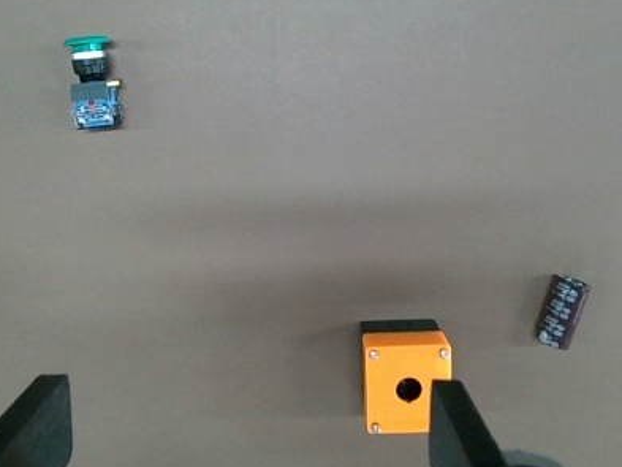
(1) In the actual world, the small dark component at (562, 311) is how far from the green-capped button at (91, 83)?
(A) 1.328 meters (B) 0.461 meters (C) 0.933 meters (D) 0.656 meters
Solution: B
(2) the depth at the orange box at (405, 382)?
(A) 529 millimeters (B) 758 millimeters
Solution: A
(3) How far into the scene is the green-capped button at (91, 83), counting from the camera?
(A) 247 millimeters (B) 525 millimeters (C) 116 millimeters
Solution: B
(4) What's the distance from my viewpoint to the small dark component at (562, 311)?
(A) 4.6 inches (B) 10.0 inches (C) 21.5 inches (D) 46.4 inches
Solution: C
